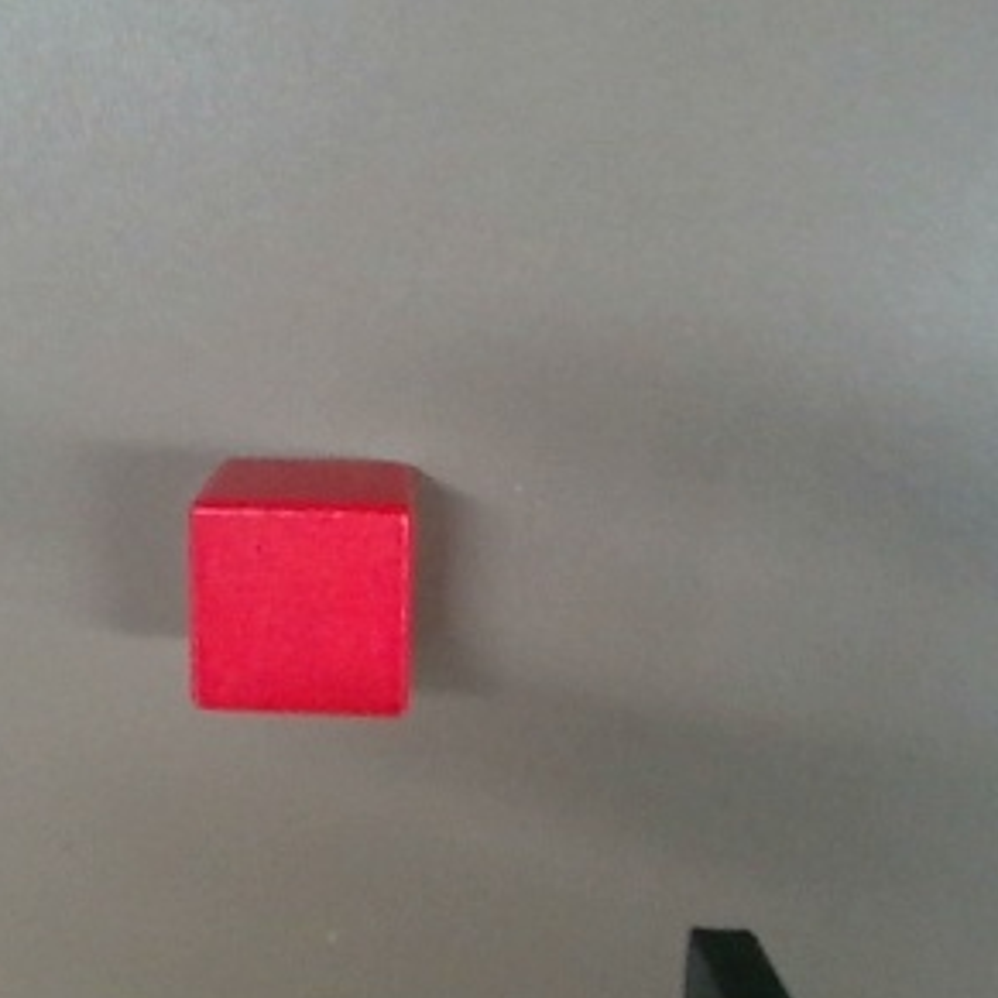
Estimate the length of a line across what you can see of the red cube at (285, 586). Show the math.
True size ≈ 5.2 cm
Edges: (186, 586), (416, 586)
Size in the image = 416 − 186 = 230 px
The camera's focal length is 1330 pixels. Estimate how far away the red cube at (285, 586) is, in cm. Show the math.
Depth = focal length × true size / size in the image = 1330 × 5.2 / 230 = 30.1 cm
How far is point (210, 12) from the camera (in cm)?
31.7
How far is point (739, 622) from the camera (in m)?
0.348
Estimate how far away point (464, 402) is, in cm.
33.7
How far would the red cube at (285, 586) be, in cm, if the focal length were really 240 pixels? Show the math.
Depth = focal length × true size / size in the image = 240 × 5.2 / 230 = 5.4 cm
